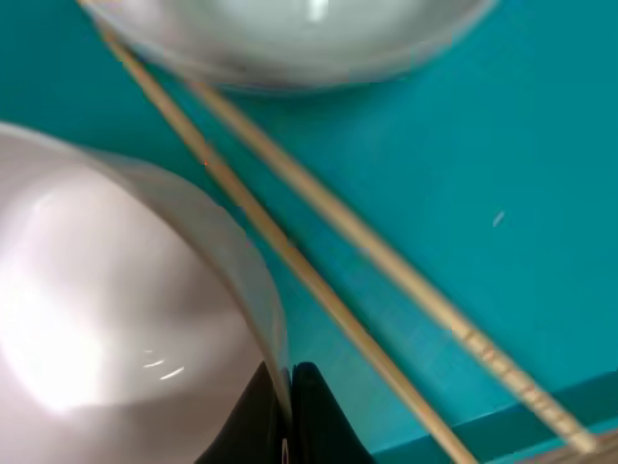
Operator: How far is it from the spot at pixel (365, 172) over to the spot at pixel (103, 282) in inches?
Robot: 4.1 in.
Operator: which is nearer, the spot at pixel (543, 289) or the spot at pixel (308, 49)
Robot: The spot at pixel (308, 49).
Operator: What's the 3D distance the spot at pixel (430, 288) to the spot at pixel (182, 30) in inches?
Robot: 5.5 in.
